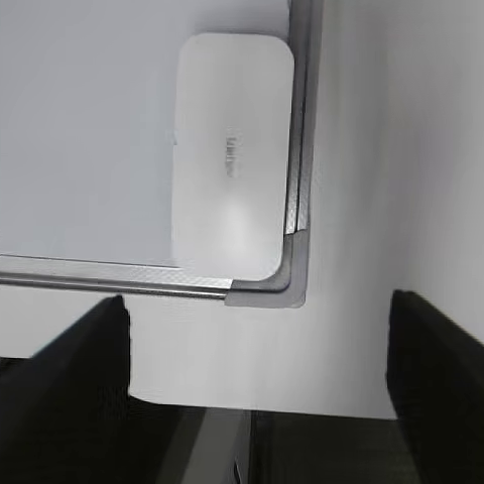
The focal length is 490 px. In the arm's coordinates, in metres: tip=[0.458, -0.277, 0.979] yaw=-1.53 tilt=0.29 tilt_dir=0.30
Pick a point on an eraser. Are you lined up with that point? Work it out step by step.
Eraser: pixel (232, 156)
Spot straight below the gripper: (272, 225)
Offset right in the image: about -0.023 m
Offset up in the image: about 0.039 m
Image right, in the arm's axes = (cos(yaw), sin(yaw)) = (cos(-1.53), sin(-1.53)) = (0.041, -0.999)
Image up, in the arm's axes = (-sin(yaw), cos(yaw)) = (0.999, 0.041)
Move = offset right * image right + offset up * image up = -0.023 * (0.041, -0.999) + 0.039 * (0.999, 0.041) = (0.038, 0.025) m
Target = tip + move = (0.458, -0.277) + (0.038, 0.025) = (0.496, -0.252) m
Distance to move = sqrt(0.038^2 + 0.025^2) = 0.045 m
Lined up (within 0.02 m)? 0.045 >= 0.02, so no
